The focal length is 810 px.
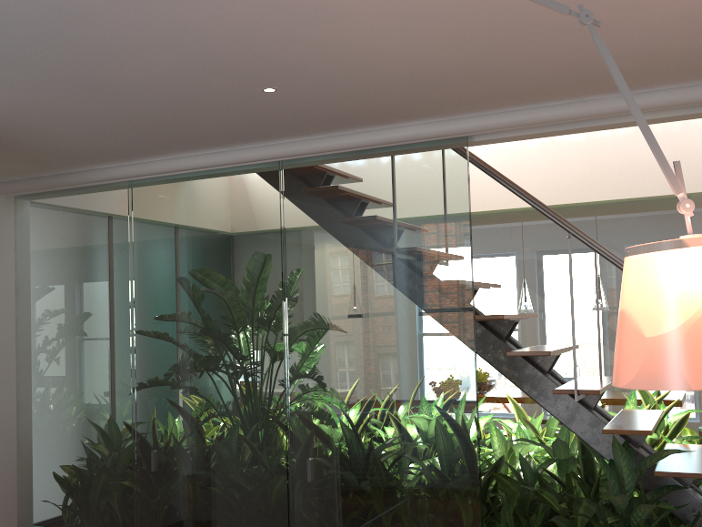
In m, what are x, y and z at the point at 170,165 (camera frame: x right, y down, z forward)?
(-0.89, -0.49, 3.99)

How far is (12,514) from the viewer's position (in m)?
4.46

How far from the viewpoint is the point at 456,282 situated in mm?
3462

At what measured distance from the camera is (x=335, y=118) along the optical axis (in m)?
3.36

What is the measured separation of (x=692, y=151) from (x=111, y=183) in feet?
11.9

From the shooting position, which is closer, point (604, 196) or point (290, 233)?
point (290, 233)

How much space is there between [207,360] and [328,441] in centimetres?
75

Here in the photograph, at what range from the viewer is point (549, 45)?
8.37 feet

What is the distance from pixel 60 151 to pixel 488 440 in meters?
2.99

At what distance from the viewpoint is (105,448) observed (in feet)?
13.9

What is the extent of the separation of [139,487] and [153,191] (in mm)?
1524

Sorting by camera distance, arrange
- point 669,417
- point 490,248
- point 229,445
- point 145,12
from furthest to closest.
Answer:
point 490,248
point 669,417
point 229,445
point 145,12

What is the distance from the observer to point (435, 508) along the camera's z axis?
3446 millimetres

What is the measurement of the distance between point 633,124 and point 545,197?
2.35 metres

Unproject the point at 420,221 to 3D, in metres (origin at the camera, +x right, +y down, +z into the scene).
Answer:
(0.30, -0.18, 3.54)

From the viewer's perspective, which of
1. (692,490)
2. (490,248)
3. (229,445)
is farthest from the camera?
(490,248)

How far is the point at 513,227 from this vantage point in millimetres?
5874

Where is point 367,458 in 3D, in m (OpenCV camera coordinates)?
(0.08, 0.87, 3.59)

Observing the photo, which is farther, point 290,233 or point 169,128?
point 290,233

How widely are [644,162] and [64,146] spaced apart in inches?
145

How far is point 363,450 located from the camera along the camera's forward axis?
3598mm

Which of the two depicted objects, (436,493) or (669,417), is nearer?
(436,493)

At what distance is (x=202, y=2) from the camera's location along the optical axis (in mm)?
2108
